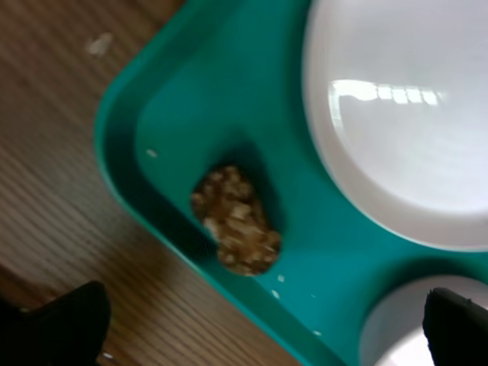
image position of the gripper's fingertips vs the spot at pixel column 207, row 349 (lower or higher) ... Higher.
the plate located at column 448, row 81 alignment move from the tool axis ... Right 9 cm and up 5 cm.
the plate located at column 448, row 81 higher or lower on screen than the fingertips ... Higher.
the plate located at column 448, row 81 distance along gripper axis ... 10 cm.
